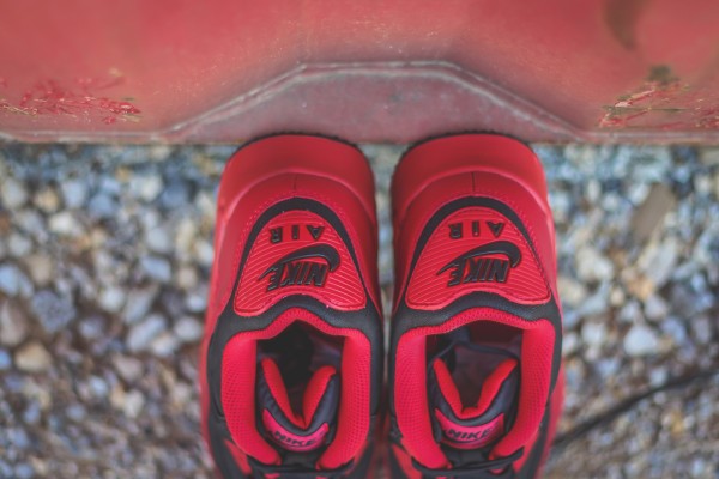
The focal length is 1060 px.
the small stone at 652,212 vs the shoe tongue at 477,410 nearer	The shoe tongue
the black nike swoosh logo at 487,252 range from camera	0.549 metres
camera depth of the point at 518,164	0.599 metres
